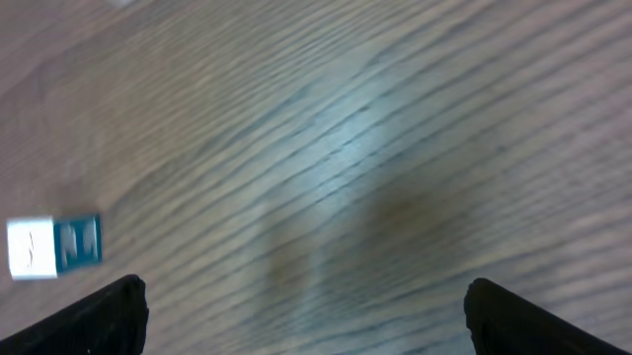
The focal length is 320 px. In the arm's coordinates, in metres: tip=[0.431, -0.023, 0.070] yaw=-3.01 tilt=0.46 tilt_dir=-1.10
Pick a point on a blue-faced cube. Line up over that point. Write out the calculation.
Blue-faced cube: pixel (53, 243)
Spot straight below the gripper: (337, 242)
Offset right in the picture ≈ -0.153 m
Offset up in the picture ≈ -0.002 m
Picture right, in the arm's axes = (cos(yaw), sin(yaw)) = (cos(-3.01), sin(-3.01)) = (-0.991, -0.131)
Picture up, in the arm's axes = (-sin(yaw), cos(yaw)) = (0.131, -0.991)
Move = offset right * picture right + offset up * picture up = -0.153 * (-0.991, -0.131) + (-0.002) * (0.131, -0.991) = (0.151, 0.022) m
New position = tip + move = (0.431, -0.023) + (0.151, 0.022) = (0.582, -0.001) m
Length of the move = sqrt(0.151^2 + 0.022^2) = 0.153 m
Lined up already (within 0.02 m)? 0.153 >= 0.02, so no
